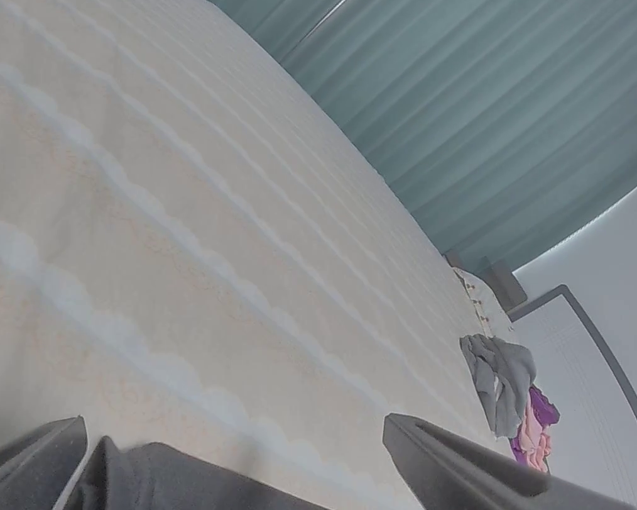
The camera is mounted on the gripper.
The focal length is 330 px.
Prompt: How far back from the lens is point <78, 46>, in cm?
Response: 18.6 centimetres

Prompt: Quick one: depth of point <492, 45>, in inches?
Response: 50.9 inches

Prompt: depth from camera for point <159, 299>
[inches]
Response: 5.4 inches

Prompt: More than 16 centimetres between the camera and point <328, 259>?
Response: yes

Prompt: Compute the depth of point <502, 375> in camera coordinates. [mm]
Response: 636 millimetres

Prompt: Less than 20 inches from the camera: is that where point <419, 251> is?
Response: no

